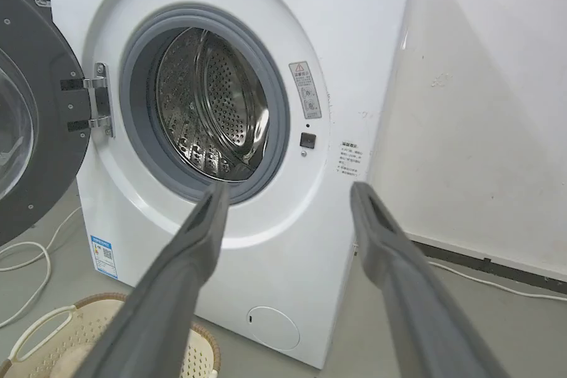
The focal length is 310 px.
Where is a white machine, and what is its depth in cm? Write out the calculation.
Pixel: (175, 5)
Opposite edges: (4, 54), (369, 160)
Apparent size = √((369 - 4)² + (160 - 54)²) = 380 px
Physical size ≈ 55.7 cm
Depth = focal length · physical size / apparent size = 310 · 55.7 / 380 = 45.4 cm
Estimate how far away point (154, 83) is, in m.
0.610
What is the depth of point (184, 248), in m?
0.083
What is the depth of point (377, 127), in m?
0.400
